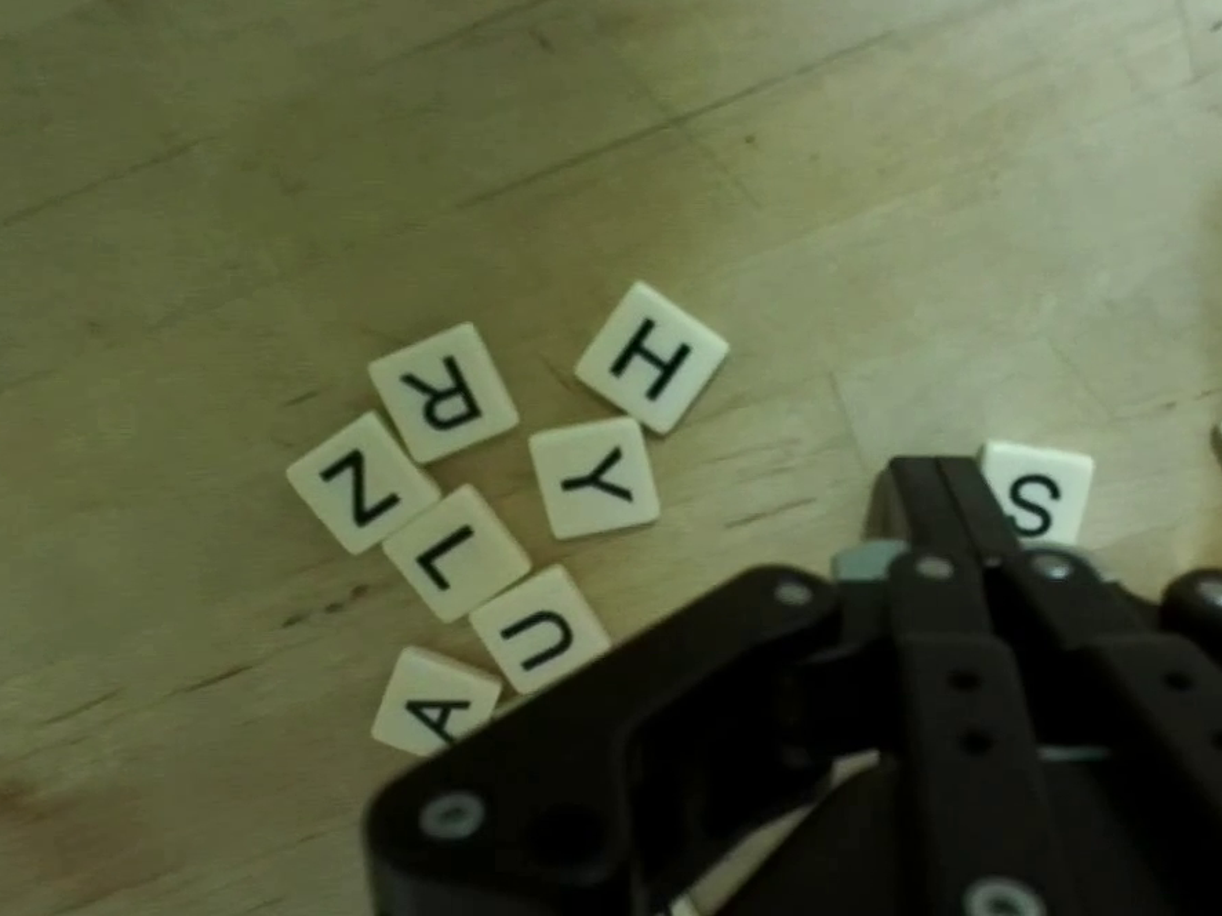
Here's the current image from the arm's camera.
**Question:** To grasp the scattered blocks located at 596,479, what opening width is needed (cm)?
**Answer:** Maybe 1.9 cm.

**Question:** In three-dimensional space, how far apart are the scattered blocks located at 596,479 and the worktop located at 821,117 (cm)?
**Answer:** The distance is about 6.9 cm.

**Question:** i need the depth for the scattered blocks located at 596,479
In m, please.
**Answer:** The depth is 0.168 m.

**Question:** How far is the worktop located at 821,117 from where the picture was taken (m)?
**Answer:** 0.158 m or so.

